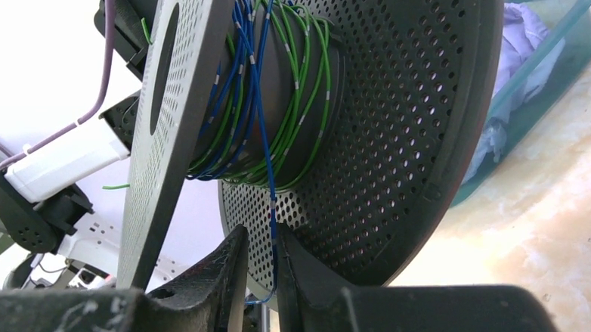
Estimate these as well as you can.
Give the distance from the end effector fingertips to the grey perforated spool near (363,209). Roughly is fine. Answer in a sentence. The straight-line distance between the gripper tips and the grey perforated spool near (363,209) is 5 centimeters.
